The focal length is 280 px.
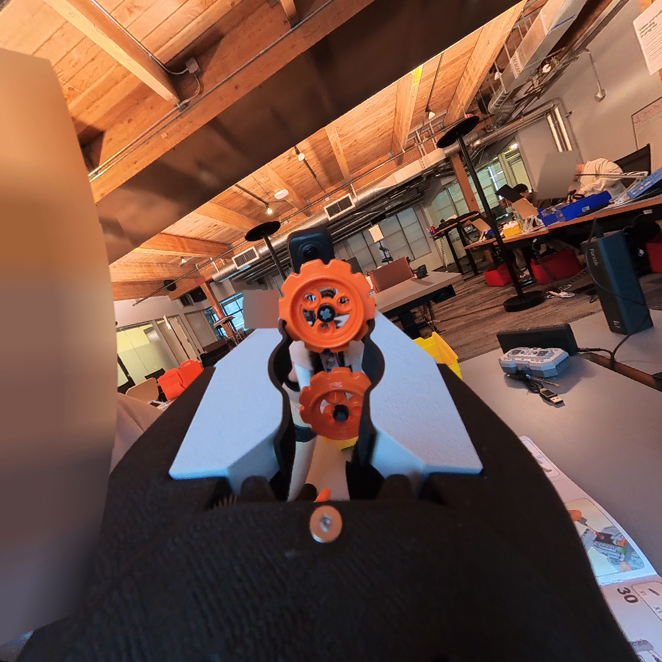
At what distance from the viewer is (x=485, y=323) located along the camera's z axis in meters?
2.954

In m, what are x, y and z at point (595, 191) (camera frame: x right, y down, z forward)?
(2.074, -1.092, 2.180)

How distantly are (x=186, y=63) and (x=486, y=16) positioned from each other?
8.419 ft

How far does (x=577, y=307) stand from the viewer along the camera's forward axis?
2.351m

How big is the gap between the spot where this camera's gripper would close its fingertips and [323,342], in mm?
38

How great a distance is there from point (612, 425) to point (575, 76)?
7.720 m

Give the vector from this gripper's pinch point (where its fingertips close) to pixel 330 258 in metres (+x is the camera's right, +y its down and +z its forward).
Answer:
(0.001, -0.060, 0.124)

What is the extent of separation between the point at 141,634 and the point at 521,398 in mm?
549

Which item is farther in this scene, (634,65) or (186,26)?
(634,65)

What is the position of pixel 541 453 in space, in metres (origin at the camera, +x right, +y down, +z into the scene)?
(0.262, 0.153, 0.345)

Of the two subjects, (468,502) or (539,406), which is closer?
(468,502)

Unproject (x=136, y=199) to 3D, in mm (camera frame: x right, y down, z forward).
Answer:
(-2196, -1491, 3139)

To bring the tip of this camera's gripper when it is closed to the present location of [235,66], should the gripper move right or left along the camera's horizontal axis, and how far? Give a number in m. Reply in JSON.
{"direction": "left", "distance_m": 0.864}

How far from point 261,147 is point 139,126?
1274mm

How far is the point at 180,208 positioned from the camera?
3.074 meters

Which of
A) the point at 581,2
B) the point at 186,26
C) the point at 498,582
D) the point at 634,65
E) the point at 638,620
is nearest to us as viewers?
the point at 498,582

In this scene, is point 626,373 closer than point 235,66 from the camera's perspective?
Yes

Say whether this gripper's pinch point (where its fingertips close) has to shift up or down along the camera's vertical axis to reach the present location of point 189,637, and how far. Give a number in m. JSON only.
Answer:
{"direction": "down", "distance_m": 0.056}

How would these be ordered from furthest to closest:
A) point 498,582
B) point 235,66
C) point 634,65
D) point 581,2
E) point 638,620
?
1. point 634,65
2. point 581,2
3. point 235,66
4. point 638,620
5. point 498,582

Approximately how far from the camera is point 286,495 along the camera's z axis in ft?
1.107

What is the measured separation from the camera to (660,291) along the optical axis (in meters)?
2.011

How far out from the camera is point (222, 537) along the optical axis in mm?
49

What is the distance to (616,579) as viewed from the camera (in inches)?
8.32

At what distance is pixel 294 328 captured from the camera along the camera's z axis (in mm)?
119

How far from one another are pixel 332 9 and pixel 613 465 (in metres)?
3.482

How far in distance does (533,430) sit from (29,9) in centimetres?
345.7

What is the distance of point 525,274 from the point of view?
382.2 centimetres
